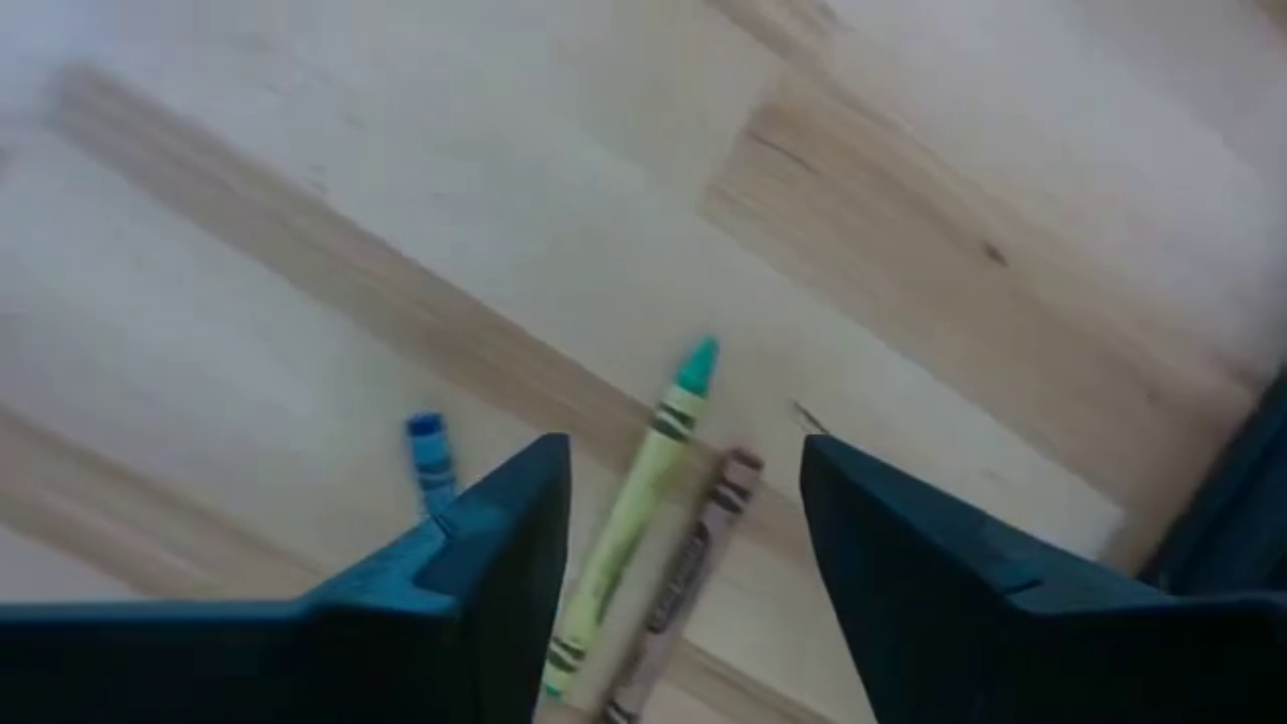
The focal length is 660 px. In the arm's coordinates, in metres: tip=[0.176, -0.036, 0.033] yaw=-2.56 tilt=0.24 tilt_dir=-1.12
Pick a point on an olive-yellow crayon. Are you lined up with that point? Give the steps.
Olive-yellow crayon: at (648, 493)
Going straight down, the gripper lands at: (683, 415)
Offset right in the picture: about -0.009 m
Offset up in the picture: about -0.019 m
Picture right, in the arm's axes = (cos(yaw), sin(yaw)) = (cos(-2.56), sin(-2.56)) = (-0.836, -0.549)
Picture up, in the arm's axes = (-sin(yaw), cos(yaw)) = (0.549, -0.836)
Move = offset right * picture right + offset up * picture up = -0.009 * (-0.836, -0.549) + (-0.019) * (0.549, -0.836) = (-0.003, 0.021) m
Target = tip + move = (0.176, -0.036) + (-0.003, 0.021) = (0.173, -0.015) m
Distance to move = sqrt((-0.003)^2 + 0.021^2) = 0.021 m
Lined up (within 0.02 m)? 0.021 >= 0.02, so no
